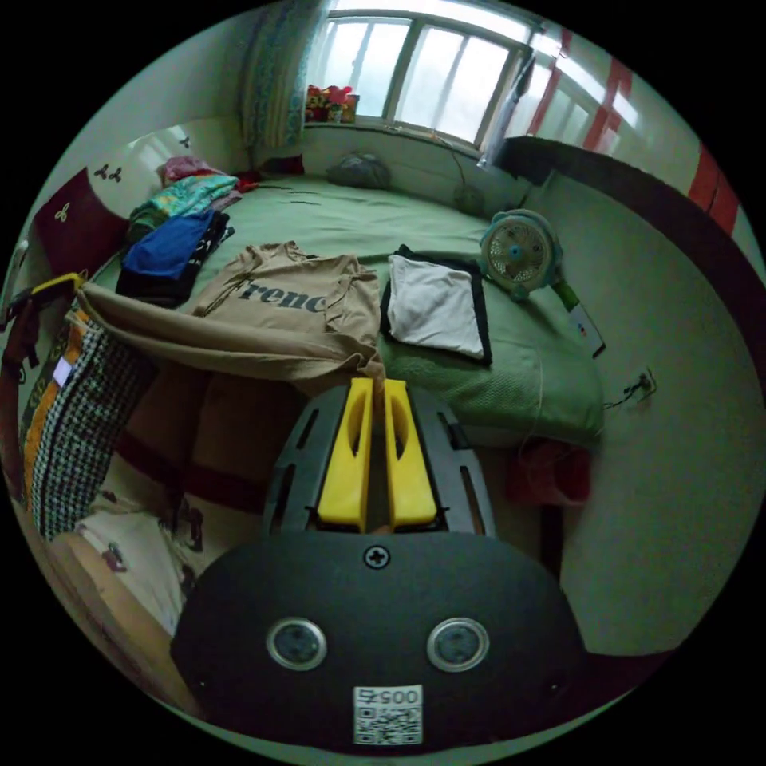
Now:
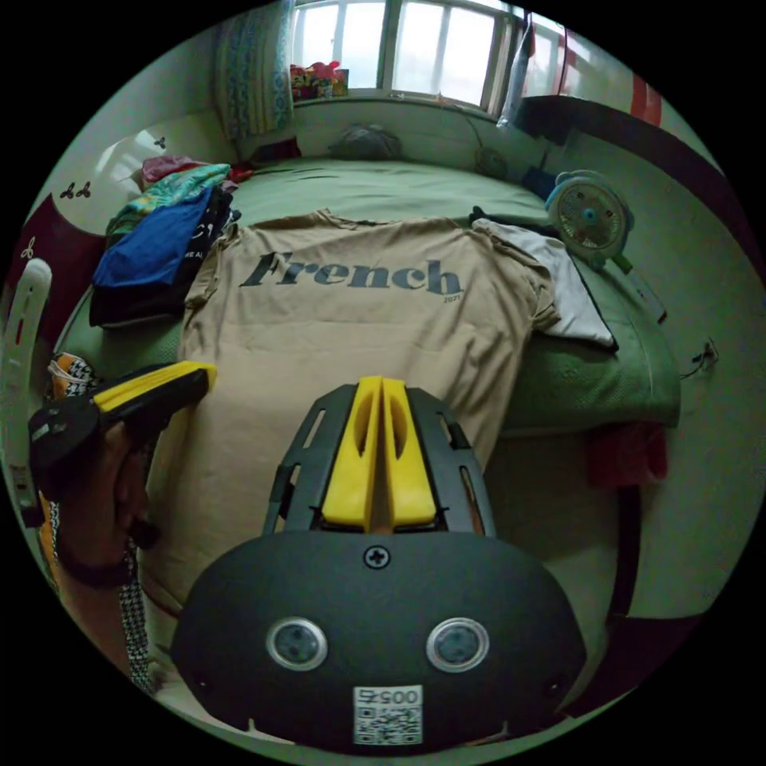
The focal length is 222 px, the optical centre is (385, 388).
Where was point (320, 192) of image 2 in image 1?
[297, 221]
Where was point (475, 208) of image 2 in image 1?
[402, 246]
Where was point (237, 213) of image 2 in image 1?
[231, 230]
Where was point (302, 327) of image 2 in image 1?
[247, 322]
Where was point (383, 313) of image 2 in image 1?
[292, 320]
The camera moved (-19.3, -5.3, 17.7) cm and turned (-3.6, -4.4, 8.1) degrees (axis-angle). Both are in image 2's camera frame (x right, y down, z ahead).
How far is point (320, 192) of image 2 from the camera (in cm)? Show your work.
Same point in image 1: (297, 221)
Lens distortion: too large to triangulate
Estimated depth ≈ 52.5 cm
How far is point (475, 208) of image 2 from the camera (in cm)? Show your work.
Same point in image 1: (402, 246)
Lens distortion: too large to triangulate
Estimated depth ≈ 42.7 cm
